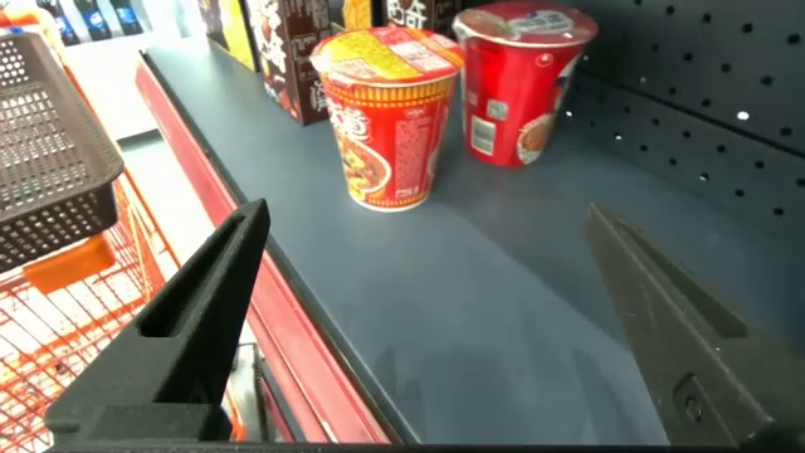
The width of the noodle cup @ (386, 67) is 0.082 m.
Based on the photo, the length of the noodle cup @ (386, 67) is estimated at 0.124 m.
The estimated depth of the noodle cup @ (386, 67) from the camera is 0.254 m.
